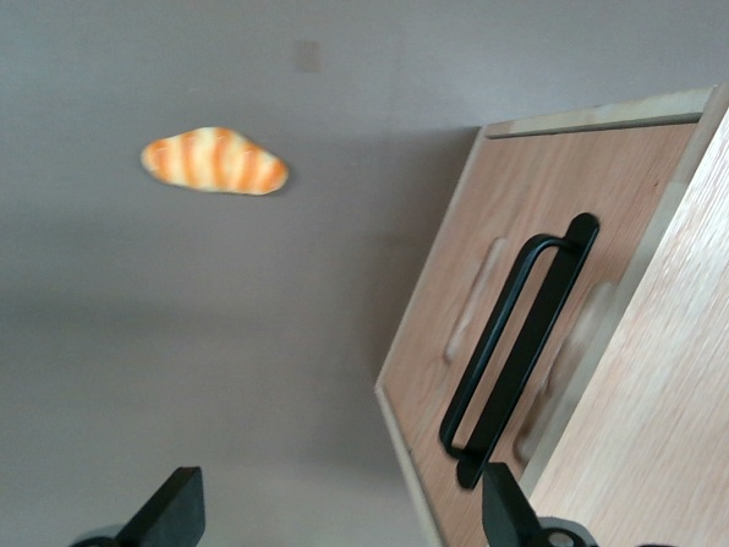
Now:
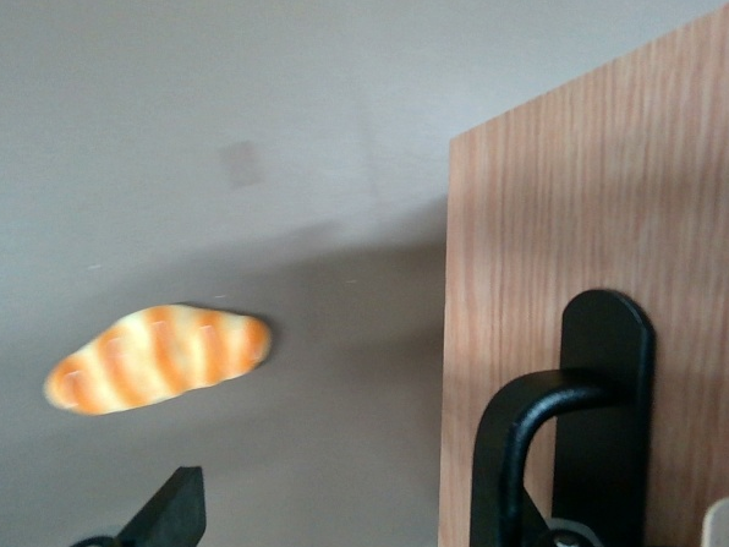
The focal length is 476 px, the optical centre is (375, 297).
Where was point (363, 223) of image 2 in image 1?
[375, 126]
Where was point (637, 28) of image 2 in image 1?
[633, 58]
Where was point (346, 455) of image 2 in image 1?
[309, 280]
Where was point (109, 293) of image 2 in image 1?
[197, 110]
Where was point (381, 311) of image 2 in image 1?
[366, 192]
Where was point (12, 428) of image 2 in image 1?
[114, 173]
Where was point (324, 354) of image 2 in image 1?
[318, 205]
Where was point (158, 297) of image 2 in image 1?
[227, 124]
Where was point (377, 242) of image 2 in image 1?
[380, 144]
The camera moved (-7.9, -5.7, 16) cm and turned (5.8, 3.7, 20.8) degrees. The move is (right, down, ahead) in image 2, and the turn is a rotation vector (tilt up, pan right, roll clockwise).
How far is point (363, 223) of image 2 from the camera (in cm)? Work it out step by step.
In image 1: (375, 126)
Lens distortion: small
Corrected for the turn = (375, 126) rotated by (-5.8, -3.7, -20.8) degrees = (294, 193)
Parallax in x = 294 - 363 = -69 px
Pixels from centre = 294 - 375 = -81 px
Depth = (focal length * move right - pixels from centre * move ahead) / parallax = (476 * (-7.9) - (-81) * 16) / (-69) = (-3760.4 - (-1296)) / (-69) = -2464.4 / (-69) = 35.7 cm
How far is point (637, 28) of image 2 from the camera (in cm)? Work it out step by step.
In image 1: (633, 58)
Lens distortion: small
Corrected for the turn = (633, 58) rotated by (-5.8, -3.7, -20.8) degrees = (499, 56)
Parallax in x = 499 - 637 = -138 px
Pixels from centre = 499 - 375 = 124 px
Depth = (focal length * move right - pixels from centre * move ahead) / parallax = (476 * (-7.9) - 124 * 16) / (-138) = (-3760.4 - 1984) / (-138) = -5744.4 / (-138) = 41.6 cm
